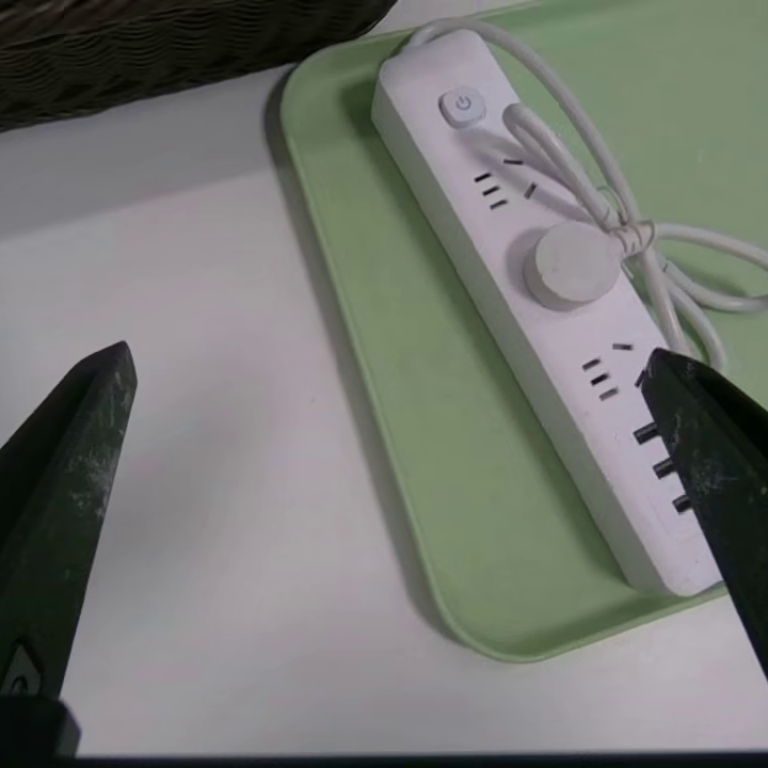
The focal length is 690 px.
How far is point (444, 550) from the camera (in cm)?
26.9
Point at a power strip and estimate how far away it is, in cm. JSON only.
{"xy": [576, 348], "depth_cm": 25.7}
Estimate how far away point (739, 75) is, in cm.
32.3
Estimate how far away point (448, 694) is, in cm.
26.0
